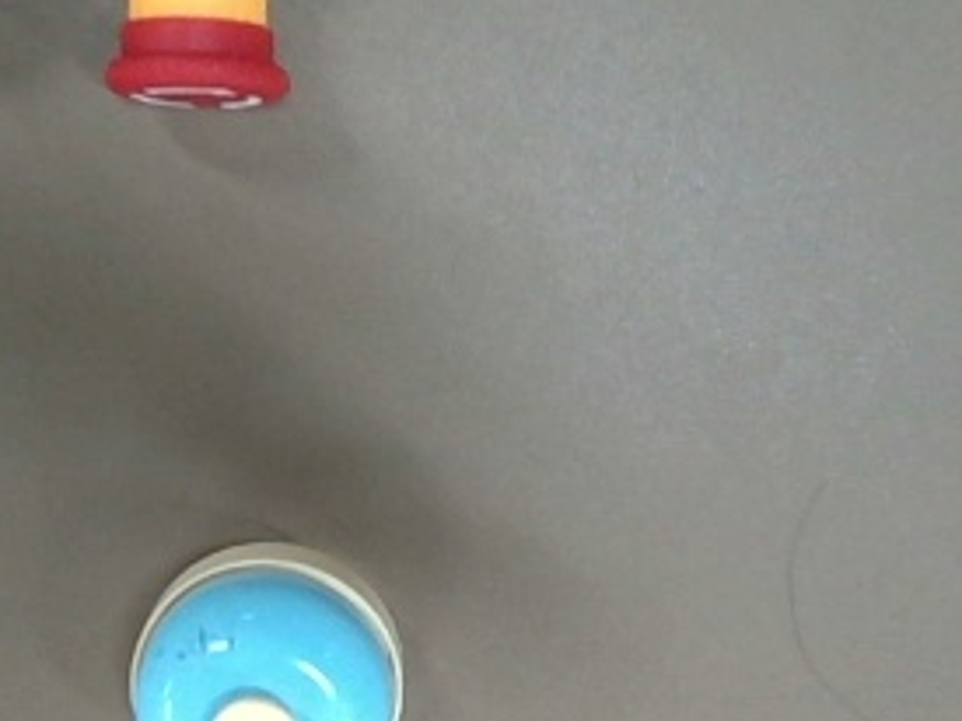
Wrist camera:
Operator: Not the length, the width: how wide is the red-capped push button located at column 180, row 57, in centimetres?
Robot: 1.7
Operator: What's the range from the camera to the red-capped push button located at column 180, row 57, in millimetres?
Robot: 270
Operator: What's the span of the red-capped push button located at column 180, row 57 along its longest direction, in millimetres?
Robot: 34
